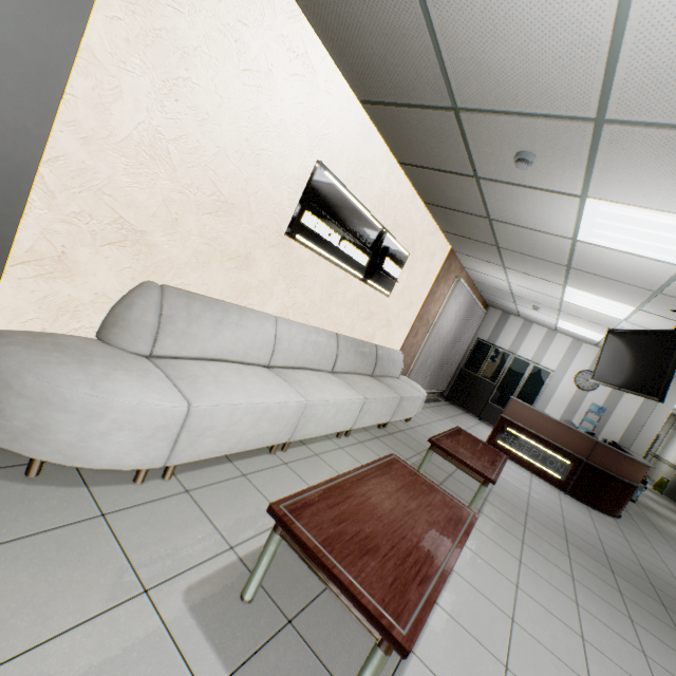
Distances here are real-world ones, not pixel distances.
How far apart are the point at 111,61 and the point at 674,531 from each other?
1216cm

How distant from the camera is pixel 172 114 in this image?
2121 millimetres

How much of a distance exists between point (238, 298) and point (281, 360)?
791mm

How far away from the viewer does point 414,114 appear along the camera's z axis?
117 inches

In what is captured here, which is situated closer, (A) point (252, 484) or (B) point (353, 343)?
(A) point (252, 484)

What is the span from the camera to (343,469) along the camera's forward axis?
3.46 meters

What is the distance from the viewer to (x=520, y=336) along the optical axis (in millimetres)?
10242

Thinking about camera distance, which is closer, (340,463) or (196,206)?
(196,206)

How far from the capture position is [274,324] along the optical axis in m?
3.38

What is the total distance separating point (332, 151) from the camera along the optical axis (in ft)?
10.6

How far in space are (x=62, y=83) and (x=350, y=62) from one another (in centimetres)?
203

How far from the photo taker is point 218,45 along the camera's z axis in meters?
2.15

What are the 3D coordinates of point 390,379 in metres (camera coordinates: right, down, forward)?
(0.89, 0.71, 5.79)

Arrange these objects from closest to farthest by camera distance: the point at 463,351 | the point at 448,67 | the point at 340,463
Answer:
the point at 448,67 → the point at 340,463 → the point at 463,351

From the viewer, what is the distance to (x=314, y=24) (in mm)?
2498

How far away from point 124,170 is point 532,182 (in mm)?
3328

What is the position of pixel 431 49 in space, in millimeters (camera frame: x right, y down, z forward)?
(615, -1901, 2225)

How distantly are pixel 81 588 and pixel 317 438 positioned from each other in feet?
8.44

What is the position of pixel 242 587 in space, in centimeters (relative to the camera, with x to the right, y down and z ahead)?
(-50, 130, 176)

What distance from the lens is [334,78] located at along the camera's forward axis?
114 inches

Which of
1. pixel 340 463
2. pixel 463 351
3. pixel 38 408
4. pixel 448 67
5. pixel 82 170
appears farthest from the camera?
pixel 463 351

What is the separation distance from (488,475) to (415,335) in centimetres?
379

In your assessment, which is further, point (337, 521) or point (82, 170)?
point (82, 170)
